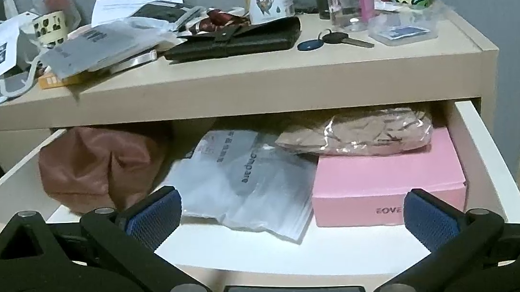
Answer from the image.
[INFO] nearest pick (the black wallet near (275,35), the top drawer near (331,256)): top drawer
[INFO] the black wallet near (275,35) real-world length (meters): 0.16
